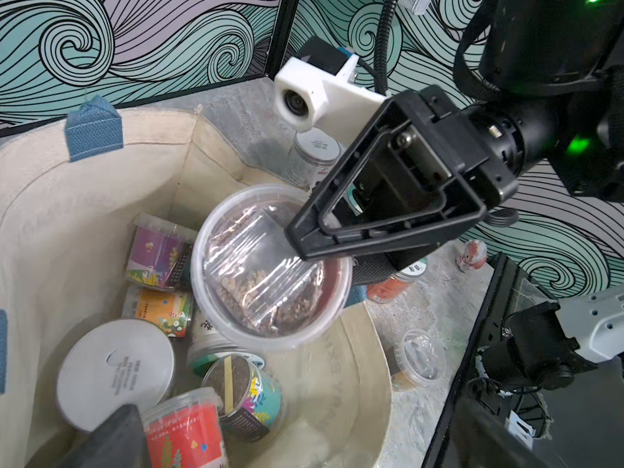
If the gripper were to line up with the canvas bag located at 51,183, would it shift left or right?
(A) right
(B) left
(B) left
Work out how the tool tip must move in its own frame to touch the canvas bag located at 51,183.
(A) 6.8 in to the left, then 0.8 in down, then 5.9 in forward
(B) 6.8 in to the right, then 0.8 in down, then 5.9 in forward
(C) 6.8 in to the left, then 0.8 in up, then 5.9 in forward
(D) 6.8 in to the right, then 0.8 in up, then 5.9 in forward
(C) 6.8 in to the left, then 0.8 in up, then 5.9 in forward
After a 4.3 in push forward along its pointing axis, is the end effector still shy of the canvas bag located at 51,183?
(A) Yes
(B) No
(A) Yes
